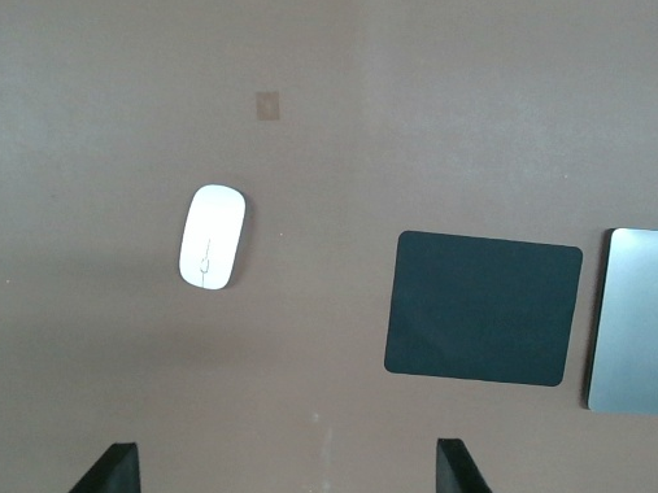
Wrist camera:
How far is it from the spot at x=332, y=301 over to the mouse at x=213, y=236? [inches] Roughly 5.8 inches.
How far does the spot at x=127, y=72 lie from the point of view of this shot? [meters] Roughly 0.528 meters.
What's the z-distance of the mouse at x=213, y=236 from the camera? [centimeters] Roughly 53.3 centimeters.
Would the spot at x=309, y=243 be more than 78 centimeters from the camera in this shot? Nope.
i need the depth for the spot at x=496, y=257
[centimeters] Roughly 55.9 centimeters.
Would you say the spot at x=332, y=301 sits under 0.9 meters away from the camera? Yep.
